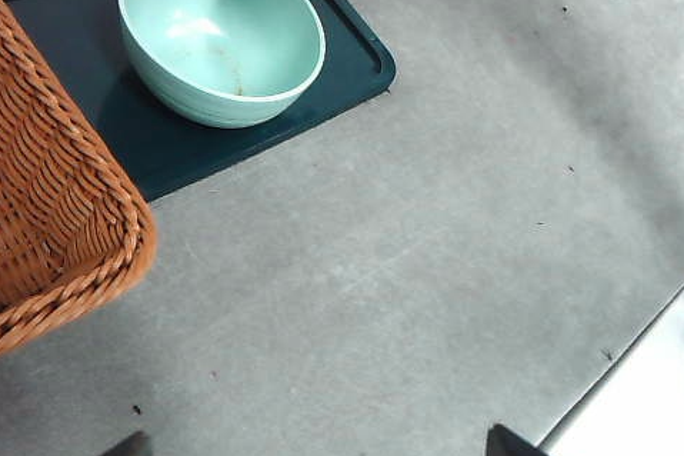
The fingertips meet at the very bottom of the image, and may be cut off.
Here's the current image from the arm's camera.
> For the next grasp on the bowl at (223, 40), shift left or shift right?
The answer is left.
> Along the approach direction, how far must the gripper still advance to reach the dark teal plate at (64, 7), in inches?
The dark teal plate at (64, 7): 13.3 inches.
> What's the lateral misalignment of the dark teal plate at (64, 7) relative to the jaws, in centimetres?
Best guess: 16.1 centimetres left.
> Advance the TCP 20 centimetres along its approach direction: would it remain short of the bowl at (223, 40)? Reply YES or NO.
YES.
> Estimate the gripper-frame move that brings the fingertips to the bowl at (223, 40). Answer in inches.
Shift 2.6 inches left, 3.0 inches up and 14.2 inches forward.
